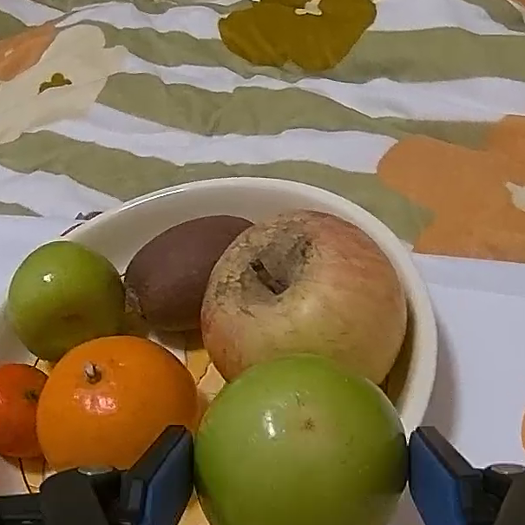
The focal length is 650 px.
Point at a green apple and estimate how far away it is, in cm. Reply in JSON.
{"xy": [297, 447], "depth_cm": 12.1}
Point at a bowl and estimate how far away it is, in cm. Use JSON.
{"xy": [413, 380], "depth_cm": 21.2}
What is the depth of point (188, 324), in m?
0.267
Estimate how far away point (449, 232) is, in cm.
54.2
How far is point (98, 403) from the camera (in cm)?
20.8
